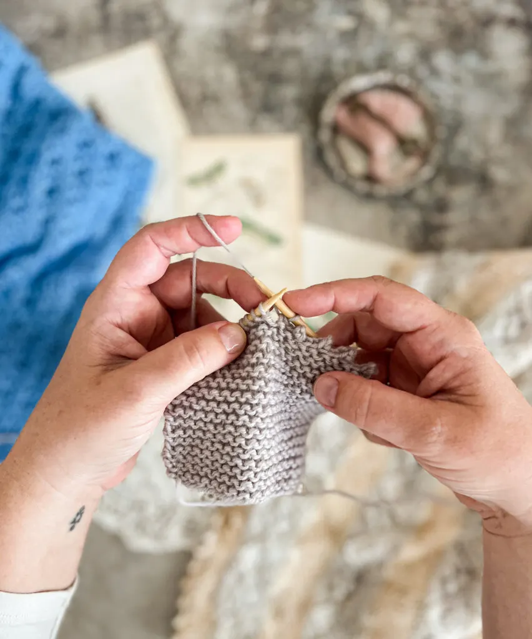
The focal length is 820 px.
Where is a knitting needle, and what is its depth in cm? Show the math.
Pixel: (285, 309)
Endpoints: (253, 278), (316, 337)
Span in pixels = sqrt((316 - 253)^2 + (337 - 278)^2) = 86 px
True span: about 4.3 cm
Depth = focal length * true span / span in pixels = 820 * 4.3 / 86 = 41.0 cm
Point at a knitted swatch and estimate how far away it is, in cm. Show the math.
Pixel: (253, 415)
Endpoints: (191, 488), (318, 339)
Span in pixels = sqrt((318 - 191)^2 + (488 - 339)^2) = 196 px
True span: about 10.0 cm
Depth = focal length * true span / span in pixels = 820 * 10.0 / 196 = 41.8 cm
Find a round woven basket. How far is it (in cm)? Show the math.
Pixel: (331, 133)
Endpoints: (339, 85), (418, 185)
Span in pixels = sqrt((418 - 339)^2 + (185 - 85)^2) = 127 px
True span: about 9.2 cm
Depth = focal length * true span / span in pixels = 820 * 9.2 / 127 = 59.4 cm
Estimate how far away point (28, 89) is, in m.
0.55
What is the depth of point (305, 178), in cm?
61.5
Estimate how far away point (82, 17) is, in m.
0.61
